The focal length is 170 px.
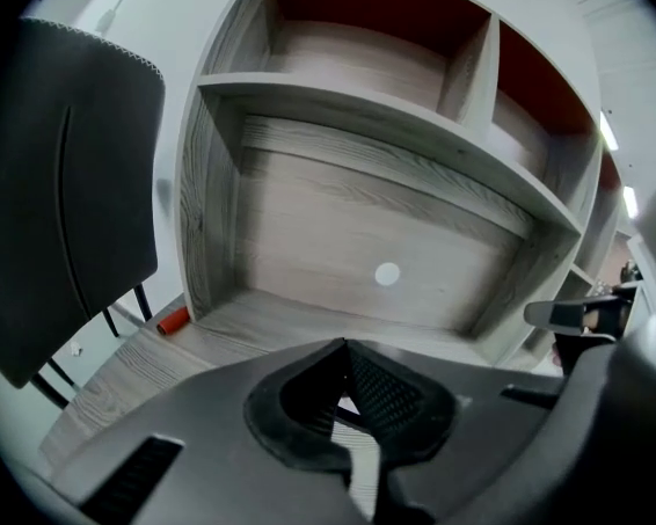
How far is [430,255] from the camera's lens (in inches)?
11.85

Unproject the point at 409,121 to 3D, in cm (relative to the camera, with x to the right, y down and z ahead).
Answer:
(7.6, -13.5, 12.7)

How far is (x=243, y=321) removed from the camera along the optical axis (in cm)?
28.5

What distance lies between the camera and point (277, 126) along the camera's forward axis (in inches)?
8.74

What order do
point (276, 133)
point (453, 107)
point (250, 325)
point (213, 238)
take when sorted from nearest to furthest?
point (453, 107) → point (276, 133) → point (213, 238) → point (250, 325)

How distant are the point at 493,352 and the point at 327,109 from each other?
55.6 centimetres

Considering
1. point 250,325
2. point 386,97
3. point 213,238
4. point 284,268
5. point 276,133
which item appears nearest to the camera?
point 386,97

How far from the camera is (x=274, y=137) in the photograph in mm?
231

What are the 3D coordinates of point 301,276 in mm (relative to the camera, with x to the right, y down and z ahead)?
(-52, 28, 345)

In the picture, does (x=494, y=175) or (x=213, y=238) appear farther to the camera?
(x=213, y=238)

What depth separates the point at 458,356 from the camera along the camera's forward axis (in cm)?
29.6

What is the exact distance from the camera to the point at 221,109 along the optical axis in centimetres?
16.4

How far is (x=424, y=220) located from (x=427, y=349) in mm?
259

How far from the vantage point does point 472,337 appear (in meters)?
0.35

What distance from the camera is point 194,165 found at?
16.8 cm

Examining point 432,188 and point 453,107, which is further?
point 432,188

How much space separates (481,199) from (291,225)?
1.129ft

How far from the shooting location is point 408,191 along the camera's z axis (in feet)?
0.84

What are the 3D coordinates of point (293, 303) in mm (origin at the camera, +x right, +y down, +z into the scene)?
(-72, 85, 362)

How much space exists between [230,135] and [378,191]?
0.24 m

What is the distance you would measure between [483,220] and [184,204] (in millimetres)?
483

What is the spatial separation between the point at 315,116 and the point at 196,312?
1.116 feet

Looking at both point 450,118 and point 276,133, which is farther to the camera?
point 276,133
